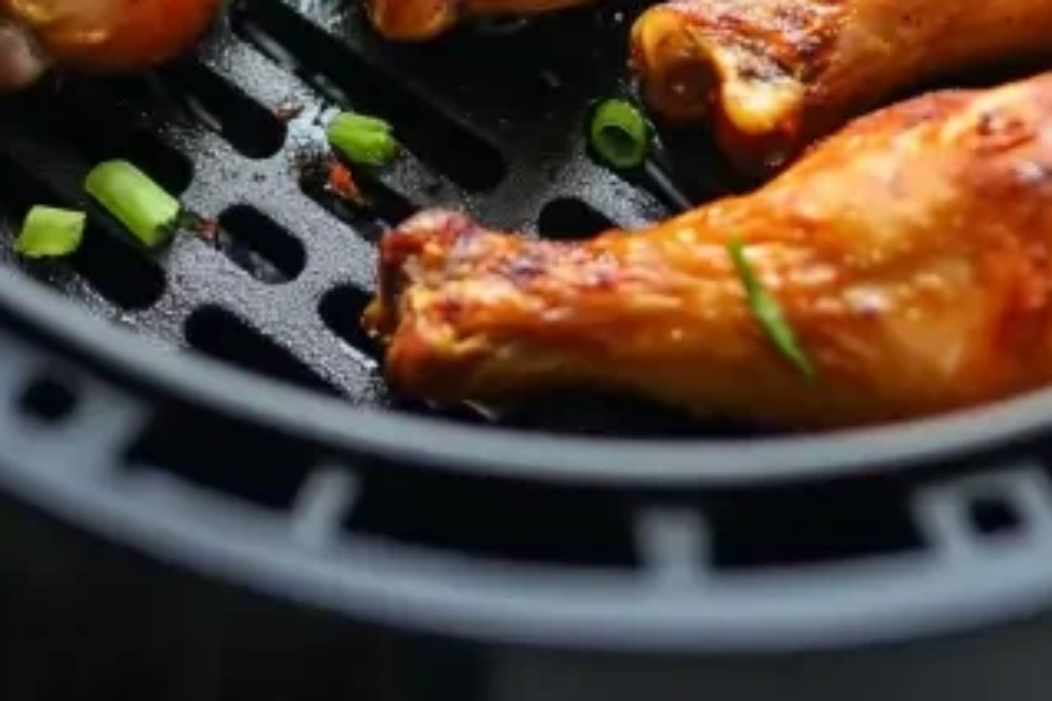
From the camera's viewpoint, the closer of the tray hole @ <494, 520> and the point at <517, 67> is the tray hole @ <494, 520>.
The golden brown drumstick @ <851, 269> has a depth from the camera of 58.4 cm.
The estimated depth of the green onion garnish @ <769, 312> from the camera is 58.3 cm.
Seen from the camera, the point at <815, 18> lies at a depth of 62.7 cm.
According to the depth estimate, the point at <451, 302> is 58.6 cm from the camera.
